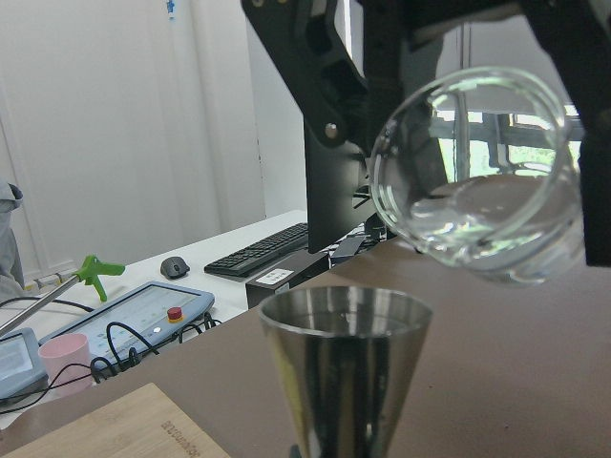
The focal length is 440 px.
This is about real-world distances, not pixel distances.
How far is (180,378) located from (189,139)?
2.049m

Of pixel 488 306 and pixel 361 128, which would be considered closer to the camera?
pixel 361 128

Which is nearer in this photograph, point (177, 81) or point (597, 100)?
point (597, 100)

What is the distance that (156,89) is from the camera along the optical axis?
2.605m

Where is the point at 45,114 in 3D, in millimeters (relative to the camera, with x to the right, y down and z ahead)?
(-1298, -586, 2203)

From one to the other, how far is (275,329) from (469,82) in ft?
0.301

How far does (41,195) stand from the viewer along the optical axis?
2244mm

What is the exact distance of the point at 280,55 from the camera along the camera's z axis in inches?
6.24

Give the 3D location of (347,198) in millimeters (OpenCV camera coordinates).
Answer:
(94, -75, 1023)

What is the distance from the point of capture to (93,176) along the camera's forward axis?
95.28 inches

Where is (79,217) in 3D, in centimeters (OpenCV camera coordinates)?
(-122.5, -7.9, 240.1)

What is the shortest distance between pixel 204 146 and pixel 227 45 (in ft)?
1.844

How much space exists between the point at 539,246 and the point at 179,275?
1146 millimetres

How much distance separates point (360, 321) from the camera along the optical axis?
0.153 m

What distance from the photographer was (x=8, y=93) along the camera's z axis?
207.2 centimetres

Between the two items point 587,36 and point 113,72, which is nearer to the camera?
point 587,36

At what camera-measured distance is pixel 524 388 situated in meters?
0.526

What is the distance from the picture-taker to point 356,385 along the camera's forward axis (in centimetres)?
12.3

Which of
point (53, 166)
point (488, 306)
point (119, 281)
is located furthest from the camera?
point (53, 166)

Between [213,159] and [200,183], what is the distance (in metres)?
0.154

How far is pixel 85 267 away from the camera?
1.035 meters

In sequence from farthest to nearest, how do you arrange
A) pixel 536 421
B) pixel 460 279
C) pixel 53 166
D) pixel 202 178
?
pixel 202 178 > pixel 53 166 > pixel 460 279 > pixel 536 421

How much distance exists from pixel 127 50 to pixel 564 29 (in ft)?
8.973
